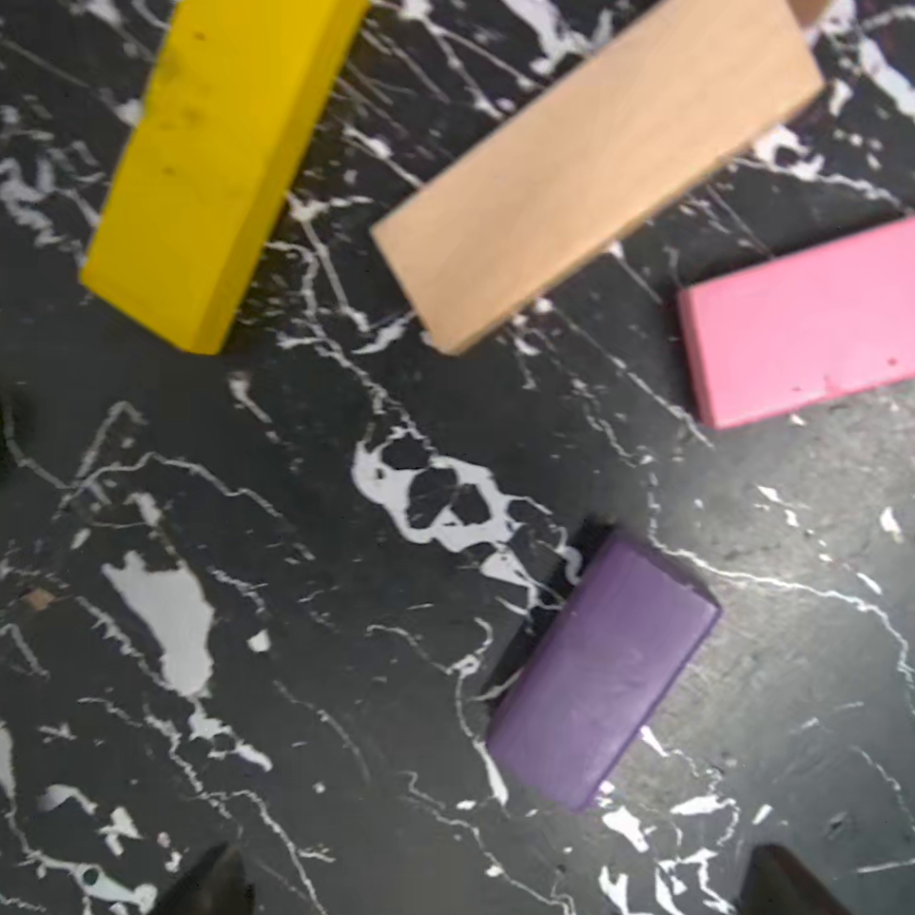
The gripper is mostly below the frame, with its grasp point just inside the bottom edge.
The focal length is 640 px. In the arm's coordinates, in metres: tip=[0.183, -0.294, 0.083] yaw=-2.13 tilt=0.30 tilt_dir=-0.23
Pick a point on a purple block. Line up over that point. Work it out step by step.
Purple block: pixel (599, 670)
Where the gripper would land: (532, 699)
Error right in the picture: about 0.015 m
Error up in the picture: about 0.007 m
Picture right, in the arm's axes = (cos(yaw), sin(yaw)) = (cos(-2.13), sin(-2.13)) = (-0.531, -0.848)
Picture up, in the arm's axes = (-sin(yaw), cos(yaw)) = (0.848, -0.531)
Move = error right * picture right + error up * picture up = 0.015 * (-0.531, -0.848) + 0.007 * (0.848, -0.531) = (-0.002, -0.016) m
Goal = tip + move = (0.183, -0.294) + (-0.002, -0.016) = (0.181, -0.310) m
Distance to move = sqrt((-0.002)^2 + (-0.016)^2) = 0.016 m
Lined up before moving (within 0.02 m)? 0.016 < 0.02, so yes
